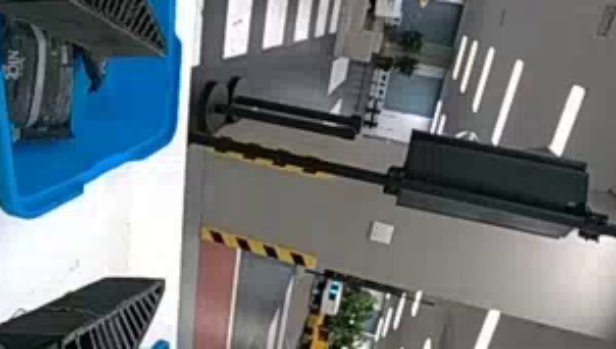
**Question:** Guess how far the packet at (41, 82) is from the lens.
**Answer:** 1.1 ft

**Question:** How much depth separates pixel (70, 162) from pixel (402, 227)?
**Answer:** 7.4 ft

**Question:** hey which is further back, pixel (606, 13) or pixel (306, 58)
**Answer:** Pixel (306, 58)

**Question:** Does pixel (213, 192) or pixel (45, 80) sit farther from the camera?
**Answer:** Pixel (213, 192)

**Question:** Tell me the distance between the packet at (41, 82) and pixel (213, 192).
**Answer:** 8.4 ft

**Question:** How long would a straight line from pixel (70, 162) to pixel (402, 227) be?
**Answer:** 7.9 ft

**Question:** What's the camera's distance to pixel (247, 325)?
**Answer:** 16.4 ft

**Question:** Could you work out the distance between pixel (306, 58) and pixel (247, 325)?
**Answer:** 10.2 ft

